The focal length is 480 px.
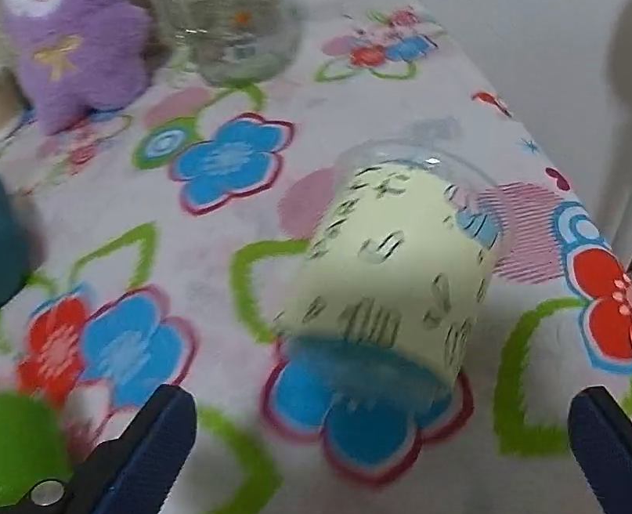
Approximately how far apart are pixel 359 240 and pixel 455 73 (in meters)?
0.22

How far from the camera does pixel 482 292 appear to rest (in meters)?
0.15

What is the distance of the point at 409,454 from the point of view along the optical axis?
15.8 centimetres

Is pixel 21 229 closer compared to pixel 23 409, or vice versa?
pixel 23 409

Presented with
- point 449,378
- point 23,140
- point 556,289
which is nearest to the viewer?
point 449,378

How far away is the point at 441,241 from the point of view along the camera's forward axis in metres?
0.14

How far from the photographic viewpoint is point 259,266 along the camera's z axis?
9.09 inches

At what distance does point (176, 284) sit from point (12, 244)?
0.384 feet

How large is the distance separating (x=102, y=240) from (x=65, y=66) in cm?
18.8

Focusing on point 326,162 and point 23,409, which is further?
point 326,162

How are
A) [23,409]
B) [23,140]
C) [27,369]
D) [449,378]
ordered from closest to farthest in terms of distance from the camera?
[449,378]
[23,409]
[27,369]
[23,140]

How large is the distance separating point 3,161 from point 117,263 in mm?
267

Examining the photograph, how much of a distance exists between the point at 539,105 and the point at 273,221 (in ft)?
1.60

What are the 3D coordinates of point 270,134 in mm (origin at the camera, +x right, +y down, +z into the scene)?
(-30, -78, 303)

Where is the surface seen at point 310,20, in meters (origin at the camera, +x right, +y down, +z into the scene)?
(-0.011, -0.225, 0.424)

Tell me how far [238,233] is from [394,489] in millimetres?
150

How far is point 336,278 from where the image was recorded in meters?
0.14

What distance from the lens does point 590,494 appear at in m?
0.13

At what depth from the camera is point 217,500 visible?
0.530 ft

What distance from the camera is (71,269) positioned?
10.45 inches

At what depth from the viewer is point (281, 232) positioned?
0.796 ft

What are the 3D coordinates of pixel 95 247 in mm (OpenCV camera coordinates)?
(-135, -6, 273)

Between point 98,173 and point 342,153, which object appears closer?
point 342,153
